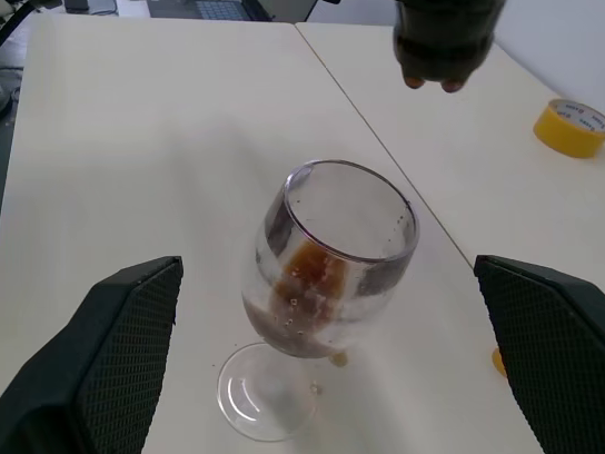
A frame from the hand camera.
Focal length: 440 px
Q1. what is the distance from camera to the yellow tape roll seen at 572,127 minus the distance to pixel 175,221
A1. 17.7 centimeters

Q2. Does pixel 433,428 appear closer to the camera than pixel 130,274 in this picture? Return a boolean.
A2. False

